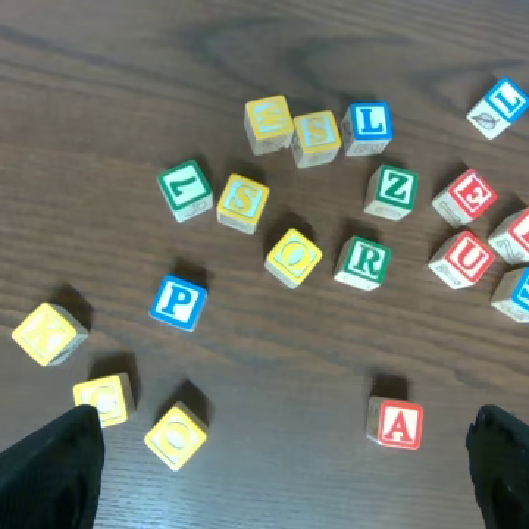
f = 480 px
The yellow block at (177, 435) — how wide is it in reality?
Roughly 33 mm
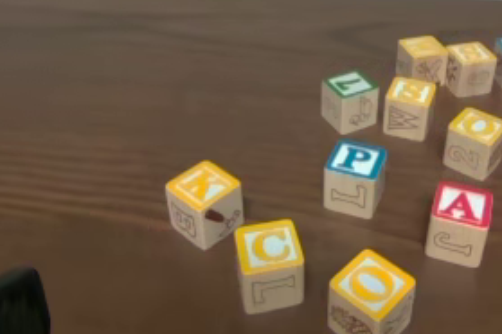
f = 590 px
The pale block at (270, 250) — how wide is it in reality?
Roughly 31 mm
